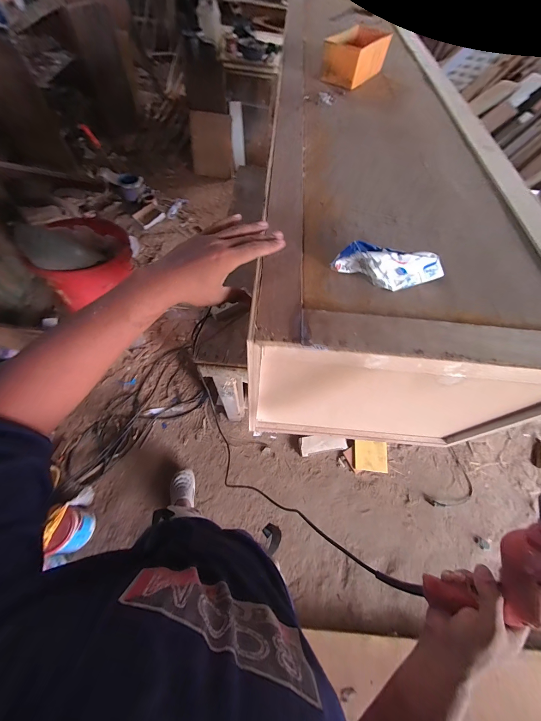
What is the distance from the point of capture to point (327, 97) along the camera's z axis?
773mm

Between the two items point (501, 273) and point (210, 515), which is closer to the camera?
point (501, 273)

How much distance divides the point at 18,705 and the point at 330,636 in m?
1.571

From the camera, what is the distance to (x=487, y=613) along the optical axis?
0.333 metres

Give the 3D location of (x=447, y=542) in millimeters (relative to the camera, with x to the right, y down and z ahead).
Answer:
(957, 985, 1441)

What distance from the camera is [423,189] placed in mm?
560

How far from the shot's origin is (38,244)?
1217 mm

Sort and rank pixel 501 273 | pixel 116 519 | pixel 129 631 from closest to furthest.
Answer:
pixel 129 631 → pixel 501 273 → pixel 116 519

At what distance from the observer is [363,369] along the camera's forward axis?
444mm

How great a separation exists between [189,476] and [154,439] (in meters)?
0.336

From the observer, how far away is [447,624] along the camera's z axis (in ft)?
1.171

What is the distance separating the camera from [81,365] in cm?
32.1

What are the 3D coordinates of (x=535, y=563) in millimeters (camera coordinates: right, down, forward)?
(295, 227, 297)

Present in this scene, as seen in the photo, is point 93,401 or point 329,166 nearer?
point 329,166

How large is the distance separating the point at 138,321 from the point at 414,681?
58.1 cm

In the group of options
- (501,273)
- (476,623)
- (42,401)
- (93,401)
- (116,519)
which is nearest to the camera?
(42,401)

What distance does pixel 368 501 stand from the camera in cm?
152.6

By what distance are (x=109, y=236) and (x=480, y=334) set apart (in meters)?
1.826

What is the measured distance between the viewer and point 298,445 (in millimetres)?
1592

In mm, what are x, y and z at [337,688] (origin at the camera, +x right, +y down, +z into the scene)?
(283, 1392, 1131)

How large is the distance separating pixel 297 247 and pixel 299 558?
4.941 ft

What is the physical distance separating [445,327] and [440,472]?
5.358 ft

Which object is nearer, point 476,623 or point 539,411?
point 476,623
